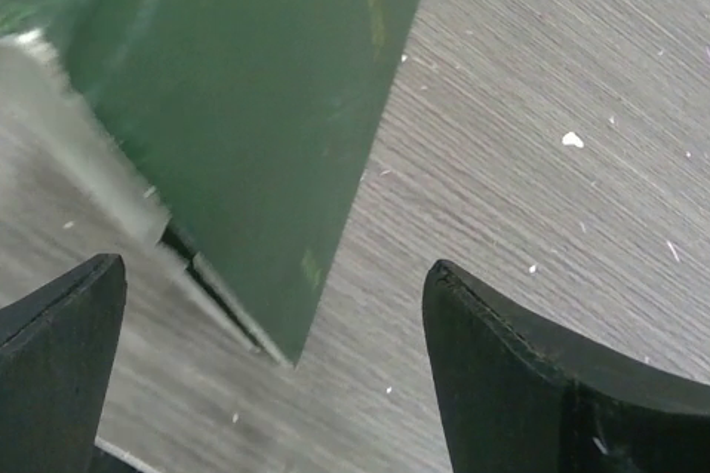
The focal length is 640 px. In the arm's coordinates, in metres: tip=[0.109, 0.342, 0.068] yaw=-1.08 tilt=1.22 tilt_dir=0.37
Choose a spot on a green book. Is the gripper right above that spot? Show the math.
Green book: pixel (183, 27)
Going straight down, the gripper lands at: (270, 272)
Offset right in the picture ≈ -0.033 m
Offset up in the picture ≈ 0.021 m
Picture right, in the arm's axes = (cos(yaw), sin(yaw)) = (cos(-1.08), sin(-1.08)) = (0.471, -0.882)
Picture up, in the arm's axes = (-sin(yaw), cos(yaw)) = (0.882, 0.471)
Move = offset right × picture right + offset up × picture up = -0.033 × (0.471, -0.882) + 0.021 × (0.882, 0.471) = (0.003, 0.039) m
Goal = tip + move = (0.109, 0.342) + (0.003, 0.039) = (0.112, 0.381) m
Distance to move = √(0.003² + 0.039²) = 0.039 m
Lined up (within 0.02 m)? 0.039 ≥ 0.02, so no
